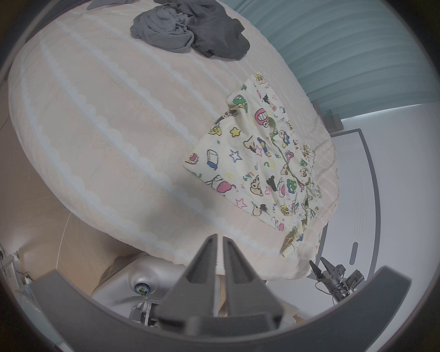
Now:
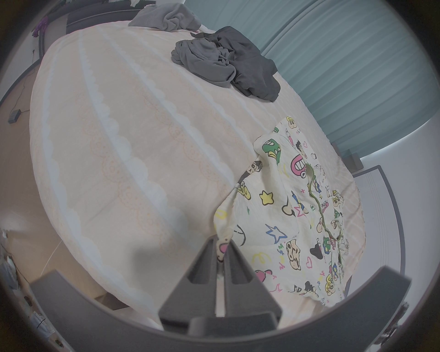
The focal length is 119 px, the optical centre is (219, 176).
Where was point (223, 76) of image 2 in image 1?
[180, 44]
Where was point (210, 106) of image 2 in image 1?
[168, 75]
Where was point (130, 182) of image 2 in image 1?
[112, 146]
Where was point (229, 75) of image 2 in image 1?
[186, 41]
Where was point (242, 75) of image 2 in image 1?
[201, 38]
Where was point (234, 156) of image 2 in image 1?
[189, 114]
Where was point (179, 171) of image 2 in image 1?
[144, 132]
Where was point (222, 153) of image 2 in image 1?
[178, 113]
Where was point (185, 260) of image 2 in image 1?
[156, 193]
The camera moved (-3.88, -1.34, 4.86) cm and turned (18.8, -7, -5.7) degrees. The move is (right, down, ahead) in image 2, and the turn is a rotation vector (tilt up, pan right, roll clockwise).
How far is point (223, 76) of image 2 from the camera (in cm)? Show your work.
Same point in image 1: (180, 44)
Lens distortion: too large to triangulate
Estimated depth ~ 19.4 cm
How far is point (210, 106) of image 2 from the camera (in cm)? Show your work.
Same point in image 1: (168, 75)
Lens distortion: too large to triangulate
Estimated depth ~ 17.4 cm
